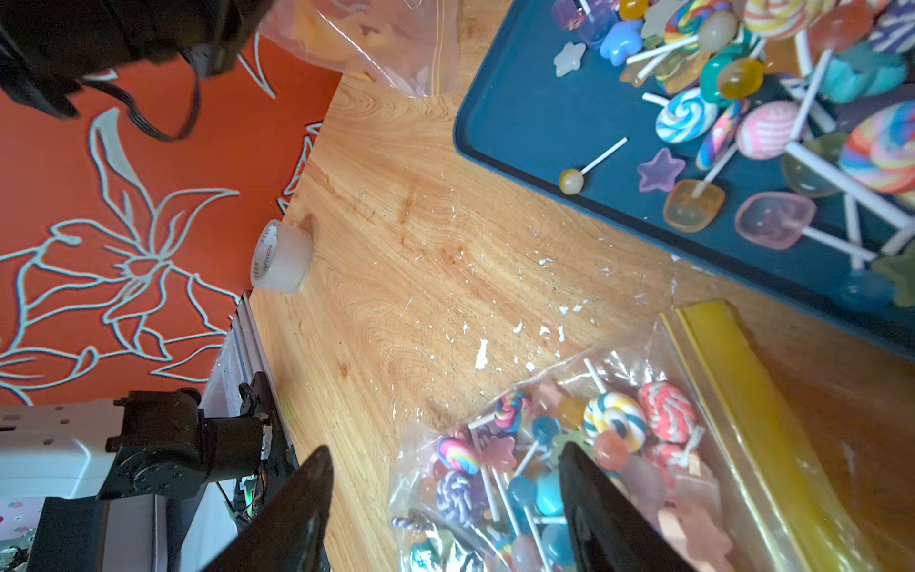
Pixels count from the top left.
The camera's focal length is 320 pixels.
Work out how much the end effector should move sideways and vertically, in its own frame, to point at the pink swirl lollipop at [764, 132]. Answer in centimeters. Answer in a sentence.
The in-plane displacement from the gripper axis to the pink swirl lollipop at [764, 132] amounts to 13.1 cm to the right and 7.9 cm up.
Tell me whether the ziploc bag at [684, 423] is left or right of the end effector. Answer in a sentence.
For alignment with the ziploc bag at [684, 423], the direction of travel is right.
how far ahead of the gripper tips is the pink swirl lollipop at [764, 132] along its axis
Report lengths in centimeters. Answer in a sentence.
The approach-axis offset between the TCP and the pink swirl lollipop at [764, 132] is 8.4 cm.
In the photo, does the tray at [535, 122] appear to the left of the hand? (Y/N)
N
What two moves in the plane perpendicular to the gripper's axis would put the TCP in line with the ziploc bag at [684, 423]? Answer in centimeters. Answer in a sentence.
Aligning the claw with the ziploc bag at [684, 423] in gripper coordinates takes 10.4 cm to the right and 2.9 cm down.
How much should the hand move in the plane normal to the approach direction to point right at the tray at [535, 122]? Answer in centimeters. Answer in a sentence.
To line the gripper up with the tray at [535, 122] in its own frame, it should move 6.2 cm to the right and 7.9 cm up.
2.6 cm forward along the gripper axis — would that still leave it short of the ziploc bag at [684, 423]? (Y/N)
Y
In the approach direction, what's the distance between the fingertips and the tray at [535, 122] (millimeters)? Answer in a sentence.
Ignoring sideways offset, the tray at [535, 122] is ahead of the fingertips along the gripper's axis by 198 mm.
